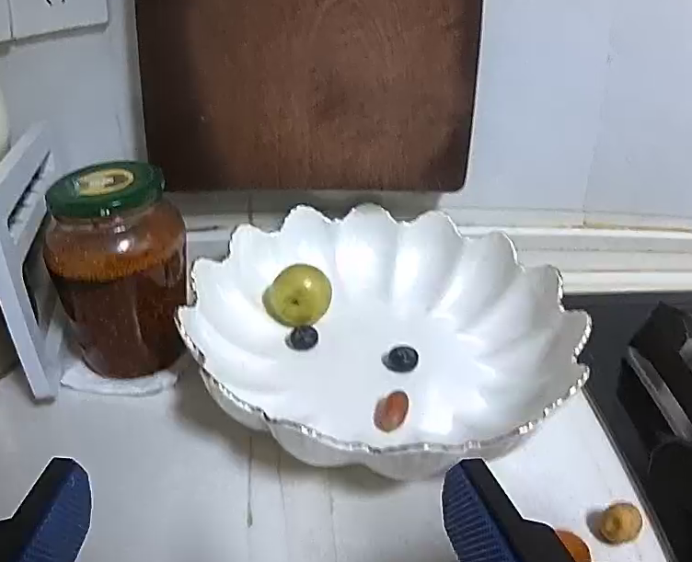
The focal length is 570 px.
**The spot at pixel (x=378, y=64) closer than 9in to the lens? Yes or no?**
no

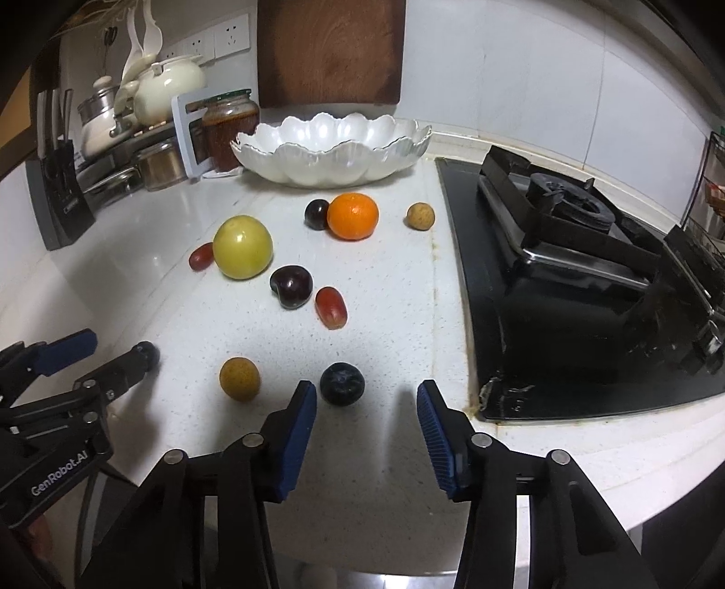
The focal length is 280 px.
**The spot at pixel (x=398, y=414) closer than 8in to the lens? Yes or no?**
yes

